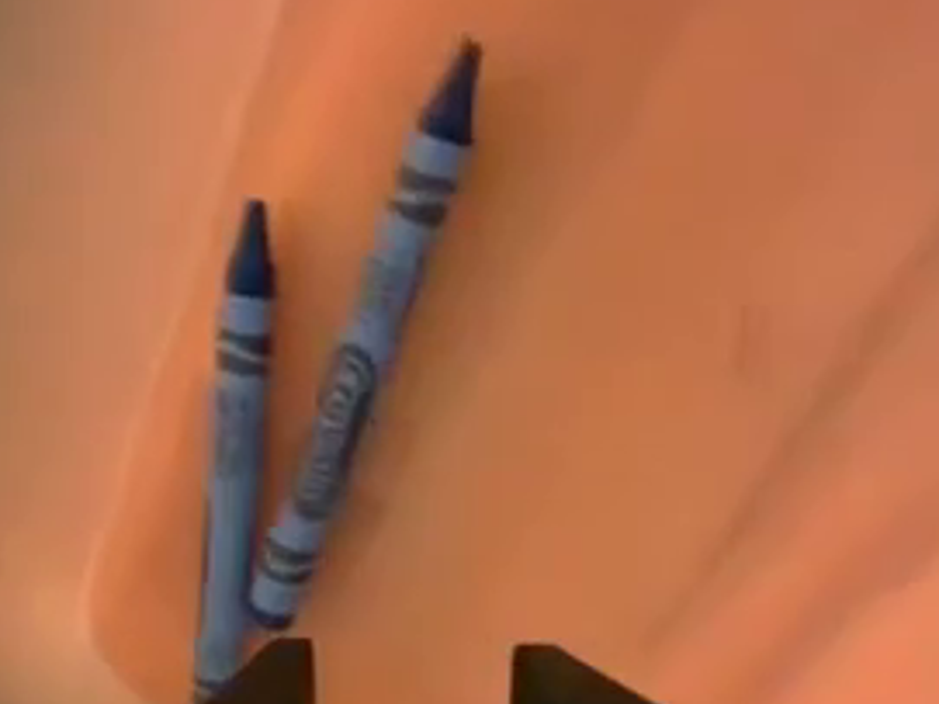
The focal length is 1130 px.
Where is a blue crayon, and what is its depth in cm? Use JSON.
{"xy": [438, 143], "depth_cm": 15.0}
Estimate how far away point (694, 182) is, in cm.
14.3
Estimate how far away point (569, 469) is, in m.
0.162
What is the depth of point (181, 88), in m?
0.160
